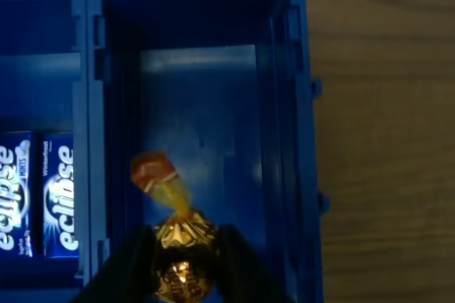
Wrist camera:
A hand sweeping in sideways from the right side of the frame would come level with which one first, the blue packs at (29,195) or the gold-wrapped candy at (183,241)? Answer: the gold-wrapped candy
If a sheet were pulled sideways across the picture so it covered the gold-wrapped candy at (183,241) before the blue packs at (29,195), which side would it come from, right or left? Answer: right
